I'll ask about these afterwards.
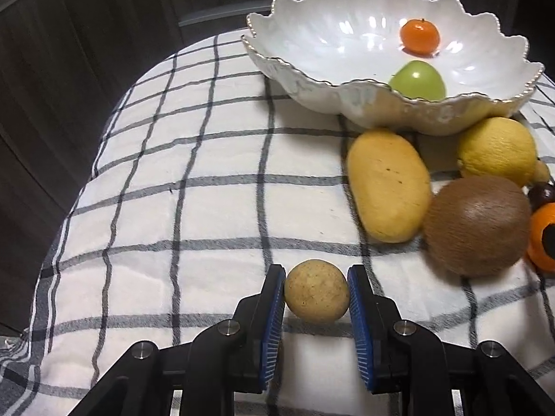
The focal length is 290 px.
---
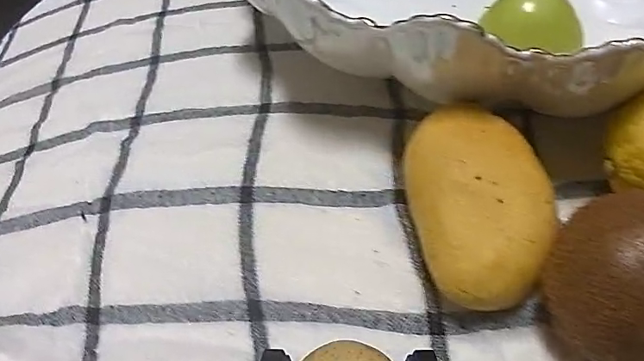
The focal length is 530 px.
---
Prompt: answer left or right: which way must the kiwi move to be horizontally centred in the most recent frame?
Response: left

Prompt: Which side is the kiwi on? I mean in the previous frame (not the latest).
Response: right

